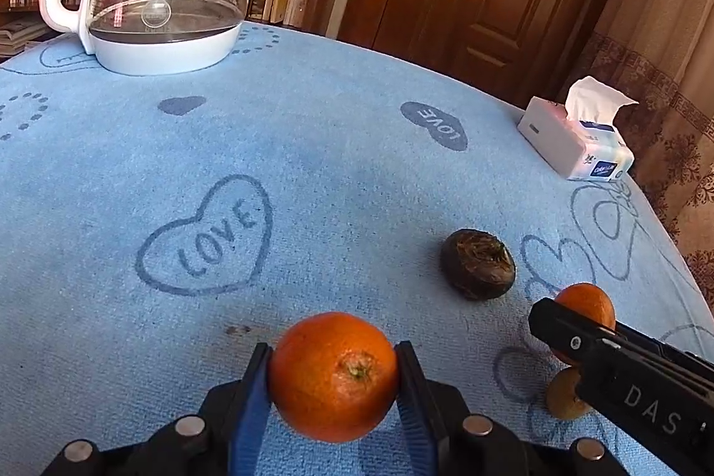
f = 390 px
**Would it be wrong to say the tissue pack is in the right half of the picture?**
No.

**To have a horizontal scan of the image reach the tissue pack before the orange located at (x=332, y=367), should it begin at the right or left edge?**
Right.

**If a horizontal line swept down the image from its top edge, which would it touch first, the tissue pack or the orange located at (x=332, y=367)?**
The tissue pack.

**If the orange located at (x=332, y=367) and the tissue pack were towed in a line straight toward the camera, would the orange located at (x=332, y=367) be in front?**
Yes.

